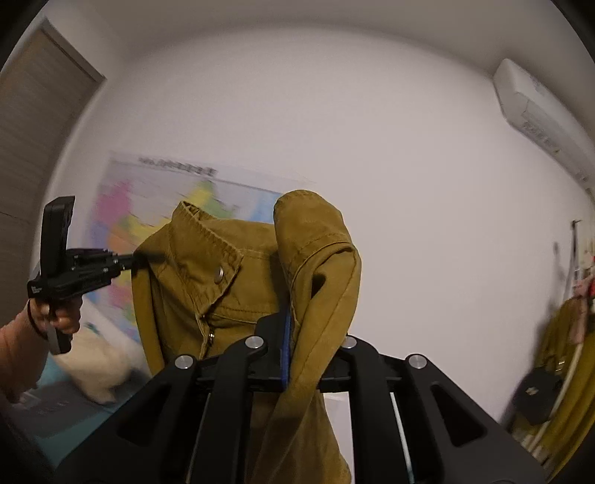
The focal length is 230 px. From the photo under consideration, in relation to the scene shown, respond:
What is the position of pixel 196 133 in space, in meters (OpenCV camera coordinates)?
(-0.371, -0.394, 0.717)

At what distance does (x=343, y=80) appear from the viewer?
0.704 metres

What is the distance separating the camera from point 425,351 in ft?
1.640

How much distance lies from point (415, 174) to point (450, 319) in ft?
1.422

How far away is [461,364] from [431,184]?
1.805ft

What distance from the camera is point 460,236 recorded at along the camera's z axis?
0.551 m

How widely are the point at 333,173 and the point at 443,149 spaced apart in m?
0.407

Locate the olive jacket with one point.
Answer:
(223,283)

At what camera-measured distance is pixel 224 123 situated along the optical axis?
70.9 cm

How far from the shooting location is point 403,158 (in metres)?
0.617

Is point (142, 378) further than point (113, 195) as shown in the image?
No

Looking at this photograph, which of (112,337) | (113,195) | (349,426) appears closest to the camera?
(349,426)

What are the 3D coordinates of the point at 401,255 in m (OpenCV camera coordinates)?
(0.276, 0.040, 0.564)

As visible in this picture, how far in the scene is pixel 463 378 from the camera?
1.494 feet

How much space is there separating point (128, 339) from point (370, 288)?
83.2 cm

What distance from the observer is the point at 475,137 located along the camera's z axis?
604mm

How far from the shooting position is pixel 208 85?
775mm

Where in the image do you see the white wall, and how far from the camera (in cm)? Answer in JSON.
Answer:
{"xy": [409, 186], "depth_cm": 59.8}

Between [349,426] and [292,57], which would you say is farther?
[292,57]
